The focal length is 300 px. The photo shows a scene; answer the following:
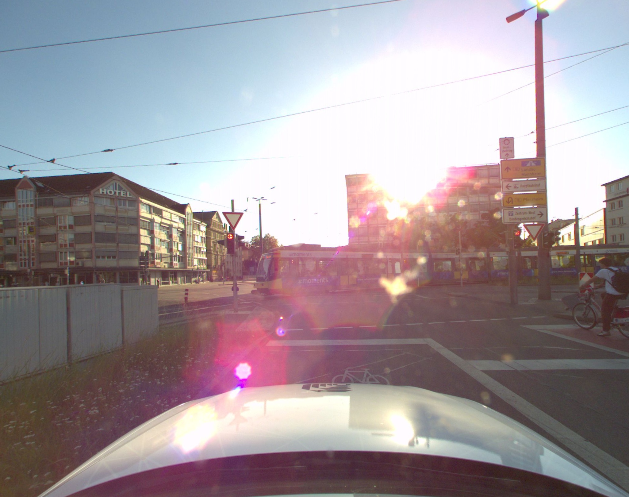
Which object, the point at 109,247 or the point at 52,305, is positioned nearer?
the point at 52,305

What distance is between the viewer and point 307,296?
747 inches

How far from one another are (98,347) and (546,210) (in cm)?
1571

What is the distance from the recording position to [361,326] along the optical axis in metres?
8.00

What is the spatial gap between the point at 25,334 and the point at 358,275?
19.8 metres

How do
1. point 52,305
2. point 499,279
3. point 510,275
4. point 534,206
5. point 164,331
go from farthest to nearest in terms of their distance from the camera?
point 510,275 > point 499,279 > point 534,206 > point 164,331 > point 52,305

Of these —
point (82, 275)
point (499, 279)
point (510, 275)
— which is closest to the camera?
point (499, 279)

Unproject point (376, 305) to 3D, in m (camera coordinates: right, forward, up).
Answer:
(2.85, 13.20, -2.54)

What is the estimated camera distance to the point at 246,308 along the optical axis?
1324cm

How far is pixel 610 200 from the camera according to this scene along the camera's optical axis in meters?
51.8

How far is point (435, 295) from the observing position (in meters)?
16.7

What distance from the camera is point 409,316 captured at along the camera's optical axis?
32.1ft

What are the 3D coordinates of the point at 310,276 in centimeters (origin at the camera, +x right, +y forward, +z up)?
(-20, 1997, -186)

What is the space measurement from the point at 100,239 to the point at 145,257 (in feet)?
24.0

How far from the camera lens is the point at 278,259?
21.1 metres

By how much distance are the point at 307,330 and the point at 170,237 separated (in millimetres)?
66245

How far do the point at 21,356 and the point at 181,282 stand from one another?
236ft

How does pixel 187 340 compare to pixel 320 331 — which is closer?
pixel 187 340

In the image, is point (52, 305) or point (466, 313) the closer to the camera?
point (52, 305)

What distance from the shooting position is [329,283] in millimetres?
20499

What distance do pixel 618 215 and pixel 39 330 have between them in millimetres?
72914

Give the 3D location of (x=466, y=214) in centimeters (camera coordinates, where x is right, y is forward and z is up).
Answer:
(2721, 5288, 595)

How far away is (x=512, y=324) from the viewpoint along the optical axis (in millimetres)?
7826
